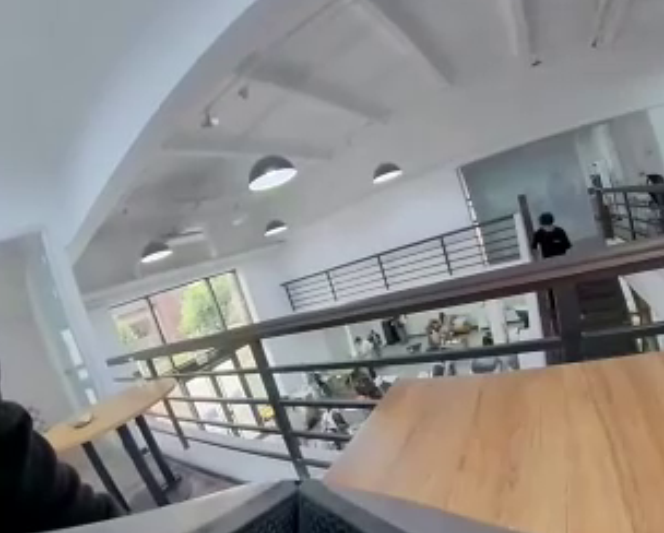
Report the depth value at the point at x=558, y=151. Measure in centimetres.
Roughly 546.2 centimetres.
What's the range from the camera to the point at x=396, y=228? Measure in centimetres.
Roughly 700.6 centimetres.
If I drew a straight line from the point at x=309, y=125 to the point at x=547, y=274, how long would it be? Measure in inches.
Roughly 219.7 inches.
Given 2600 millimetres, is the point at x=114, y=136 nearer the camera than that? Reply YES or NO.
YES.
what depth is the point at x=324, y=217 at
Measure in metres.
Roughly 7.758 metres.
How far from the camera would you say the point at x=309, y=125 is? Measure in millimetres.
Roughly 5720 millimetres.
